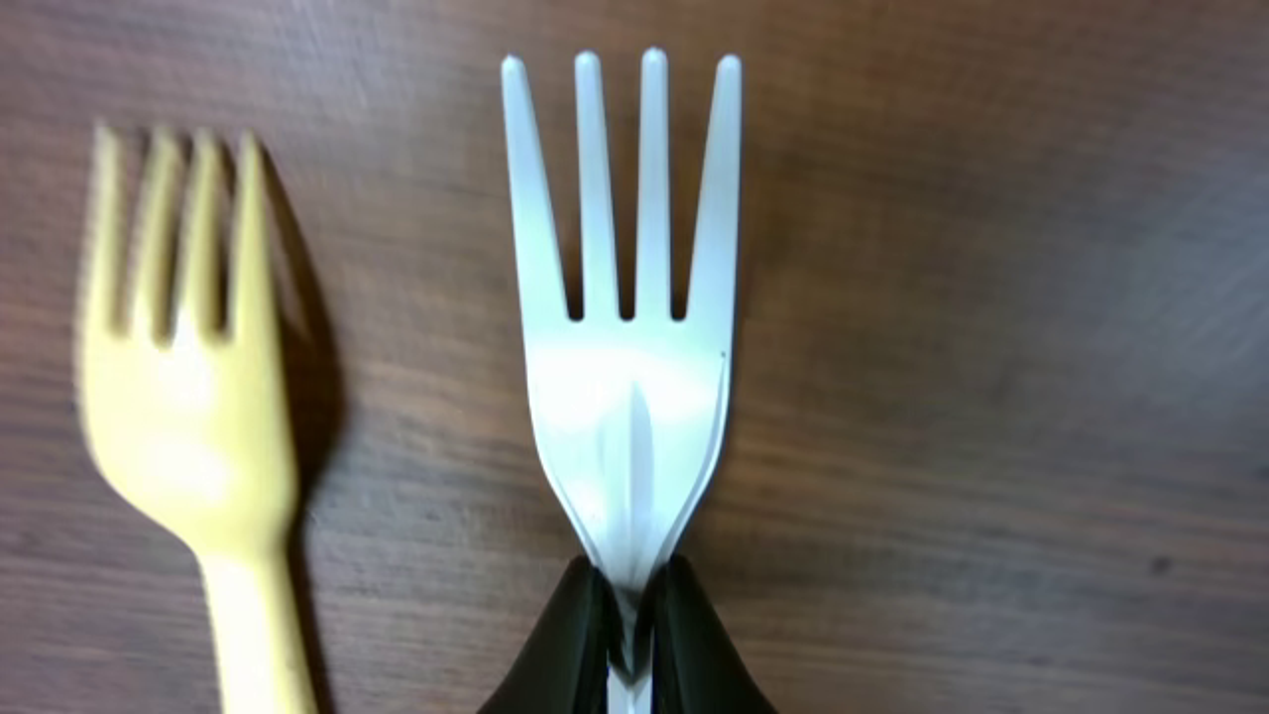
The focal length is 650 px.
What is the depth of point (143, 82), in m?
0.079
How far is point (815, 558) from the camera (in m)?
0.098
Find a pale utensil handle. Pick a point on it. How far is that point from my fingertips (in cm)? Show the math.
Where the fingertips would meet: at (629, 586), depth ≈ 9.5 cm
Pale utensil handle: at (262, 665), depth ≈ 10.1 cm
Ahead = object depth - fingertip depth = 10.1 - 9.5 = 0.6 cm
Right of the fingertips ≈ -5.8 cm
Down from the fingertips ≈ 1.5 cm
Total distance = √(ahead² + right² + down²) = √(0.6² + (-5.8)² + 1.5²) = 6.0 cm
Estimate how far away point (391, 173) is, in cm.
8.2
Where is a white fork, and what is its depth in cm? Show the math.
Location: (627, 375)
Edges: (528, 381), (728, 381)
Span in pixels = 728 - 528 = 200 px
Real span ≈ 2.7 cm
Depth = focal length × real span / span in pixels = 650 × 2.7 / 200 = 8.8 cm
